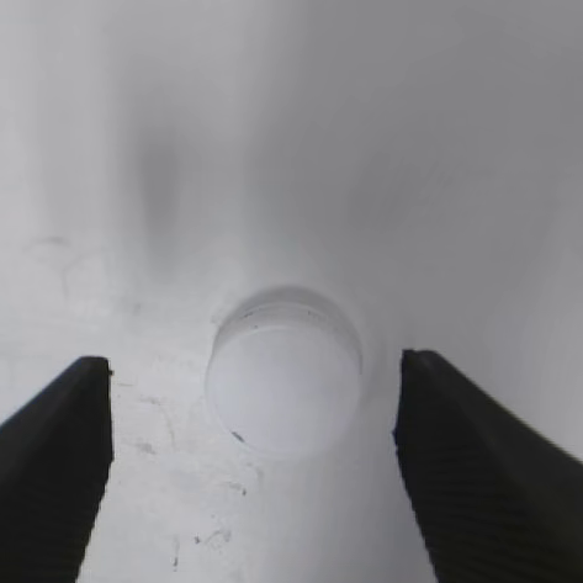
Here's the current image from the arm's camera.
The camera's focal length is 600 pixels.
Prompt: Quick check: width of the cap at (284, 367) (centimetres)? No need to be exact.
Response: 4 centimetres

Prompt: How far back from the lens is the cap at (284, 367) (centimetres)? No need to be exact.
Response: 16 centimetres

